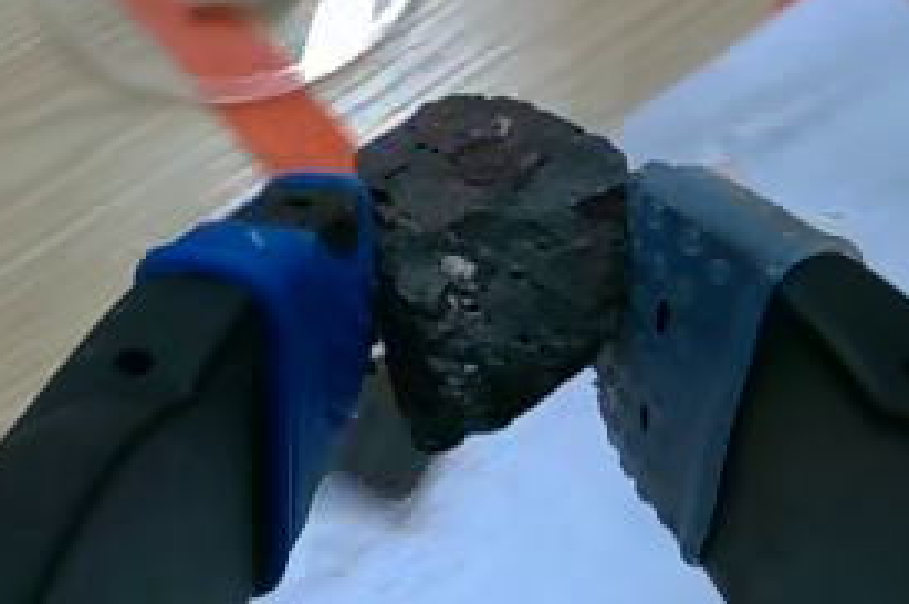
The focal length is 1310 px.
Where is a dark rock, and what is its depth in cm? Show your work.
Position in the image: (502, 280)
Edge pixels: (484, 97), (521, 413)
Apparent size = sqrt((521 - 484)^2 + (413 - 97)^2) = 318 px
Real size: about 3.1 cm
Distance = focal length * real size / apparent size = 1310 * 3.1 / 318 = 12.8 cm
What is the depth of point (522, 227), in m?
0.118
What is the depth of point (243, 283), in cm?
10.1
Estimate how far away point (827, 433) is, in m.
0.095
